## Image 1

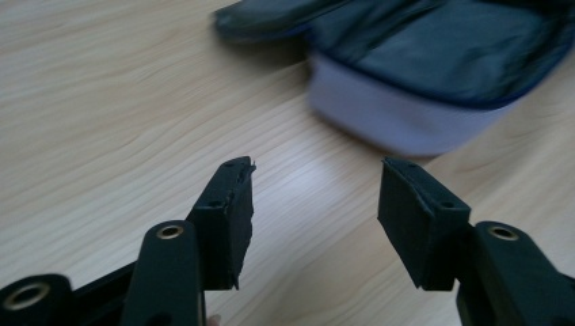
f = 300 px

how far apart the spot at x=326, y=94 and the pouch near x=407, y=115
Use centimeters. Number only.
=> 4.9
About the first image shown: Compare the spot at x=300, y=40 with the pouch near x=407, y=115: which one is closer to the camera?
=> pouch near x=407, y=115
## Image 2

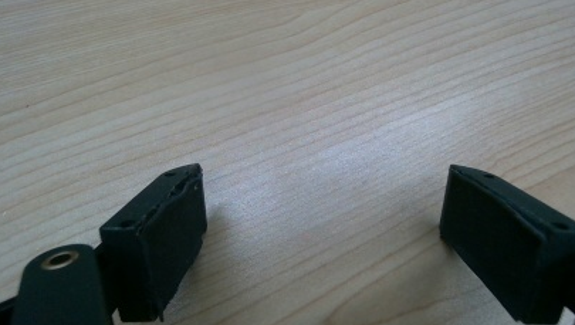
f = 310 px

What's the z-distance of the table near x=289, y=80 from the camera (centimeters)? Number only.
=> 13.3
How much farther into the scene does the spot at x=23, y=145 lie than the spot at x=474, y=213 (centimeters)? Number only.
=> 4.5
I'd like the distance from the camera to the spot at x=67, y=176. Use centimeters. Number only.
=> 11.2
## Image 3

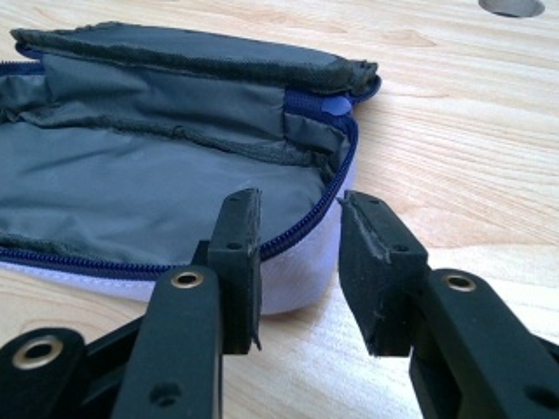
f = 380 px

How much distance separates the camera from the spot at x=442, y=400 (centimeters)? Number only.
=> 6.4
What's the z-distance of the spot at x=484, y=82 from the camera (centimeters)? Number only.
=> 25.0
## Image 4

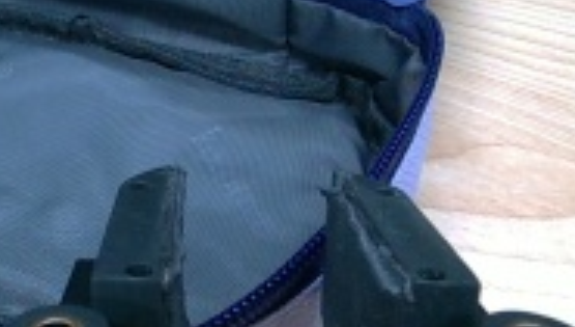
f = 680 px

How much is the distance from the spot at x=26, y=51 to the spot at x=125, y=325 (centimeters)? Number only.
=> 15.0
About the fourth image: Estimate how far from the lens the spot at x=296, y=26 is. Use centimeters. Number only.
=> 19.3
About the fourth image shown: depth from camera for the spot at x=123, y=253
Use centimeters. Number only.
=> 7.7
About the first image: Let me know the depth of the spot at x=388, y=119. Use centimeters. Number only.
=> 15.9
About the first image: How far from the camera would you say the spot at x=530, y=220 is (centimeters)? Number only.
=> 15.0
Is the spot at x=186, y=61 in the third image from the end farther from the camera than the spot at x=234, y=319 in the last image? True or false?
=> True
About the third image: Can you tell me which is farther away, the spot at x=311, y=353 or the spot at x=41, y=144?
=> spot at x=41, y=144
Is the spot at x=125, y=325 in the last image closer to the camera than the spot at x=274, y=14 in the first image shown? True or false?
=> True
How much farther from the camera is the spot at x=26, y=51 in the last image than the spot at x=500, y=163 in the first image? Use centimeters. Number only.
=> 2.8
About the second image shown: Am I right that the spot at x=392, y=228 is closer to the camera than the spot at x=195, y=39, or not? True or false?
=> True
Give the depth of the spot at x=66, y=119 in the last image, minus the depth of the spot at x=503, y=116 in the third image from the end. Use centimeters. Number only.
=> 6.0
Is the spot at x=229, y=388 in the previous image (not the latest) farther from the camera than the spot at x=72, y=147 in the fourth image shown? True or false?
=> False
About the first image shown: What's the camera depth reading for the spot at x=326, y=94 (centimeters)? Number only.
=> 17.8
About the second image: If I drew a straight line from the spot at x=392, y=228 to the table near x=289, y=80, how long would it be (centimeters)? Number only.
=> 7.4
